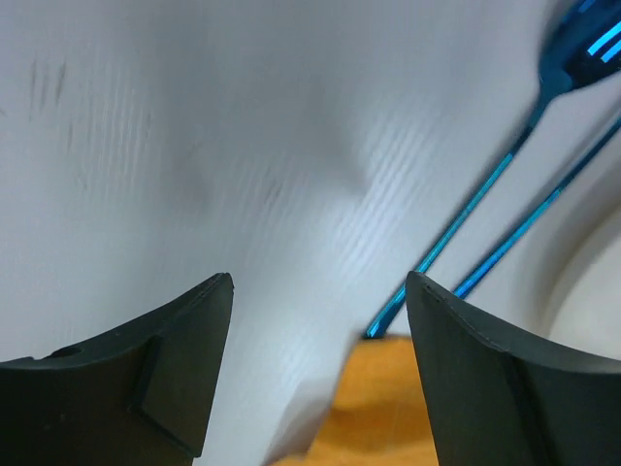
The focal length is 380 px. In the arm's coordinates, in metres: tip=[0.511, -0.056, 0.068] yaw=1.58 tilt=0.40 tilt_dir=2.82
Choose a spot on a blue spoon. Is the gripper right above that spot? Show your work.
Blue spoon: pixel (580, 55)
Where the gripper would land: (307, 235)
Error right in the image: about 0.111 m
Error up in the image: about 0.078 m
Image right, in the arm's axes = (cos(yaw), sin(yaw)) = (cos(1.58), sin(1.58)) = (-0.009, 1.000)
Image up, in the arm's axes = (-sin(yaw), cos(yaw)) = (-1.000, -0.009)
Move = error right * image right + error up * image up = 0.111 * (-0.009, 1.000) + 0.078 * (-1.000, -0.009) = (-0.079, 0.110) m
New position = tip + move = (0.511, -0.056) + (-0.079, 0.110) = (0.432, 0.054) m
Length of the move = sqrt((-0.079)^2 + 0.110^2) = 0.135 m
Lined up (within 0.02 m)? 0.135 >= 0.02, so no
